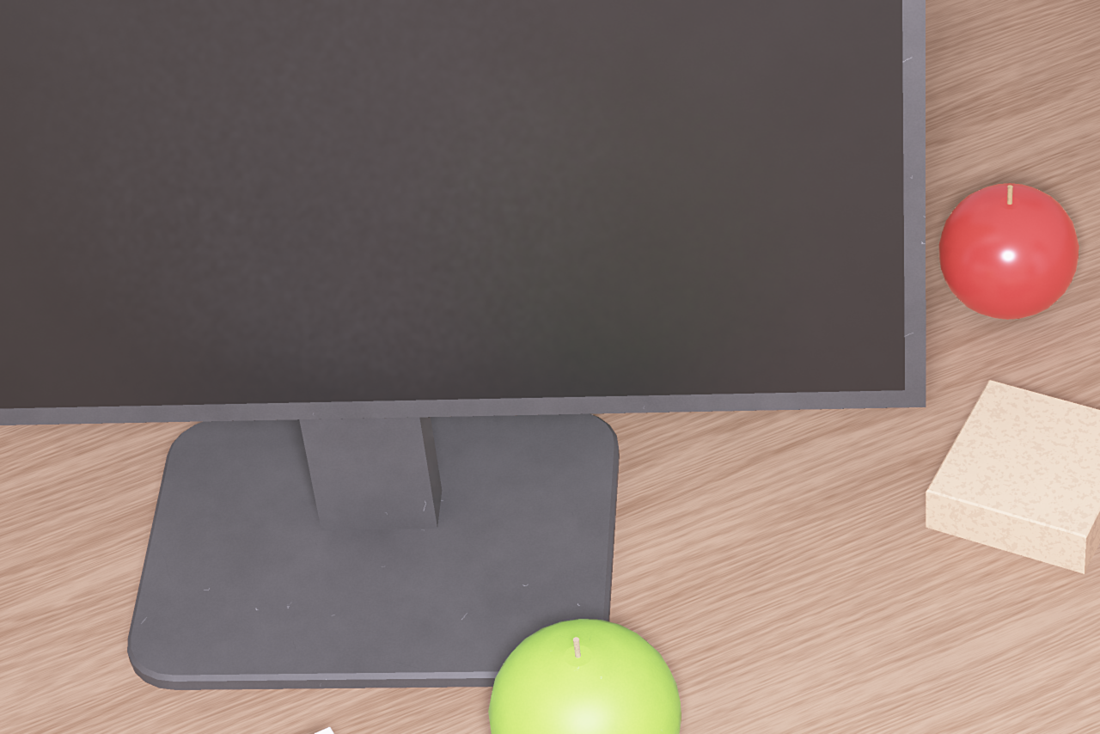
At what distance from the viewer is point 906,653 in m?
1.341

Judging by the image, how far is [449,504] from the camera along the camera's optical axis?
4.656 feet

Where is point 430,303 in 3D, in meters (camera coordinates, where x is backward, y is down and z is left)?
(-1.297, -0.027, 0.051)

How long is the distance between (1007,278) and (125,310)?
430 millimetres

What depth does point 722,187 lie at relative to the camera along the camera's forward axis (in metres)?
1.243

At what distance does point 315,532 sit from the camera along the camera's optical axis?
1.413 m

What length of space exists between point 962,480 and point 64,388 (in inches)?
16.12

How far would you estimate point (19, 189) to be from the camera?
1266 millimetres

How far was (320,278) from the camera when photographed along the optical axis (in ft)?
4.235

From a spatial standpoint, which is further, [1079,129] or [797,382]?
[1079,129]

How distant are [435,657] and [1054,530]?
284 millimetres

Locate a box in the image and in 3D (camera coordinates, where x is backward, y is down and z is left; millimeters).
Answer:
(1023,478), at (-1378, 51, -216)

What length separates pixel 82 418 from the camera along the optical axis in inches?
53.48

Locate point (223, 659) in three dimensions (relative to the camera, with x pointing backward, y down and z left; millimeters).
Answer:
(-1360, 132, 147)

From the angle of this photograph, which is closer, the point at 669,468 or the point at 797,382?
the point at 797,382

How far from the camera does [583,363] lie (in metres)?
1.316

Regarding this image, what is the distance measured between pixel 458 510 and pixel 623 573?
0.086 m

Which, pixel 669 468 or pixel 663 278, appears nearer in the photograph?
pixel 663 278
